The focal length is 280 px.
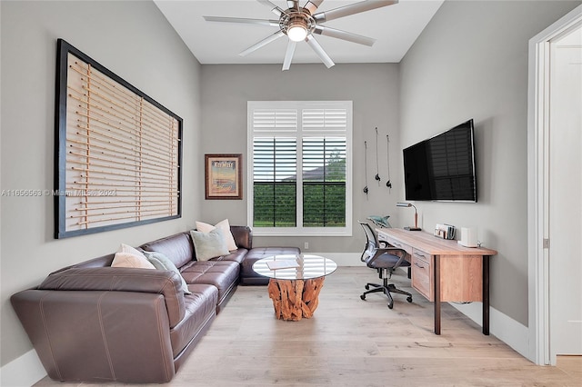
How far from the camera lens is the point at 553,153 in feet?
6.70

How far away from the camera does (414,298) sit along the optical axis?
3.40 m

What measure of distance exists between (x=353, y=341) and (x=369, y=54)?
4.18 meters

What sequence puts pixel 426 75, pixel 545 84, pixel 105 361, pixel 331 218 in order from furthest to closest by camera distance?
pixel 331 218, pixel 426 75, pixel 545 84, pixel 105 361

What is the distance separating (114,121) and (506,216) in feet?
11.5

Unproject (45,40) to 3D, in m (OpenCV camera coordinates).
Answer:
(-1.64, -1.03, 1.89)

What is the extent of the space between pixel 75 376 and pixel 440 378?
2.38 metres

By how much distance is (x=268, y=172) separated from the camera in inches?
194

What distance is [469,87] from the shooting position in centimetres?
285

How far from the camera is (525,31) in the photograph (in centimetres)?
218

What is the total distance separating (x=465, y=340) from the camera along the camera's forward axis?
2.42 metres

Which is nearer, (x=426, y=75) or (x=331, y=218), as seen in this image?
(x=426, y=75)

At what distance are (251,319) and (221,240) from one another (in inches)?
56.5

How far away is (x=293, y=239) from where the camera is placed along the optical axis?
490 cm

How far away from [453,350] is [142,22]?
4348 millimetres

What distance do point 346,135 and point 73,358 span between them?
4.38 meters

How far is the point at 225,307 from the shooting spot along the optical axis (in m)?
3.10

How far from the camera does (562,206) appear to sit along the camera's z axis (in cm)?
210

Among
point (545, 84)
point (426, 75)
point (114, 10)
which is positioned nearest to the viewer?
point (545, 84)

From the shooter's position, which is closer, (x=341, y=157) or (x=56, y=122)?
(x=56, y=122)

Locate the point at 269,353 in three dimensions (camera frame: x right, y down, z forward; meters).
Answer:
(-0.17, 1.25, 2.20)

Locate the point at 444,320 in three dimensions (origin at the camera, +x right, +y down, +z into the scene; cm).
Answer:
(153, 127, 282)

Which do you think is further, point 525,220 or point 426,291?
point 426,291
